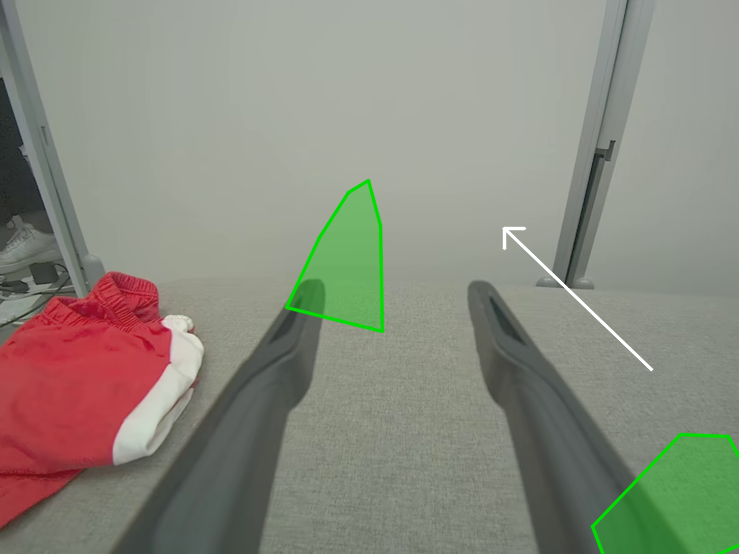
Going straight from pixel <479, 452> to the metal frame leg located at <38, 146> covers 977 millimetres.
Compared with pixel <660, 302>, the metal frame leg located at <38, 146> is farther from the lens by 380 millimetres.
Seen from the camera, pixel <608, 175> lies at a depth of 612 millimetres.
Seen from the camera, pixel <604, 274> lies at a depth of 694 millimetres.
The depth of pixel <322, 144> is 667 millimetres.
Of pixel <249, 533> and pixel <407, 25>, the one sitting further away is pixel <407, 25>.
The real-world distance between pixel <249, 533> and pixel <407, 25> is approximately 667 millimetres.
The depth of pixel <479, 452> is 231 millimetres.
